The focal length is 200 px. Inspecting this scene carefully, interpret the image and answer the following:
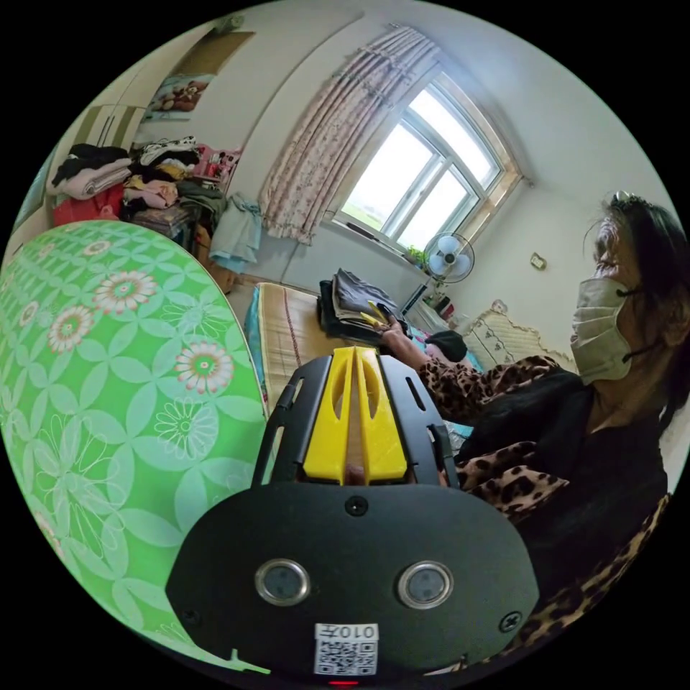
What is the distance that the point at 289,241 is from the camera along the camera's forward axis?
1705mm

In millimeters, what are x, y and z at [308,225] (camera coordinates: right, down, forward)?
(-322, -1086, 1526)

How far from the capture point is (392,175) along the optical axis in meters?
1.744

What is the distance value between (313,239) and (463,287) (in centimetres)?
209.3

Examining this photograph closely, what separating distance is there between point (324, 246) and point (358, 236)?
36.1cm

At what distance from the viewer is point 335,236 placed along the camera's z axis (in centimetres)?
179.4

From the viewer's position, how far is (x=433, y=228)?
2.329 meters

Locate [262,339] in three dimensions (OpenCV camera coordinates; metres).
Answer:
(-0.314, -0.046, 0.724)

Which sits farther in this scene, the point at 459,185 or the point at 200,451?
the point at 459,185

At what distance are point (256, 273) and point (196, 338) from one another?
1.920m

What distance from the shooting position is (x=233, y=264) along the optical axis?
1231 millimetres

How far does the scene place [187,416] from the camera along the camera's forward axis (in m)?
0.185

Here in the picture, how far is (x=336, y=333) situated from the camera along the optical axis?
0.977 meters

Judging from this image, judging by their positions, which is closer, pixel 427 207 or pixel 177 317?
pixel 177 317

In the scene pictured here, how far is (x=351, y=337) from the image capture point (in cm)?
101.7

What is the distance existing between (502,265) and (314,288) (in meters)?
2.416

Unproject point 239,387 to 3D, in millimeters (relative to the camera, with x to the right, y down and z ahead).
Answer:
(-147, 48, 255)

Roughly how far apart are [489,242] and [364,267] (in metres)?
1.878

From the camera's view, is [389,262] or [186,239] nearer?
[186,239]

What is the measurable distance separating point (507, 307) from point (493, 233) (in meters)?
1.137

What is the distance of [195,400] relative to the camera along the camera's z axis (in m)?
0.202

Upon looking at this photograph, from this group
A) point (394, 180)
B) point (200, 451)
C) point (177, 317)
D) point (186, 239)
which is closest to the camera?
point (200, 451)

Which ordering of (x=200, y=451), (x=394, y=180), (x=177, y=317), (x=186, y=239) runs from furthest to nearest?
(x=394, y=180)
(x=186, y=239)
(x=177, y=317)
(x=200, y=451)
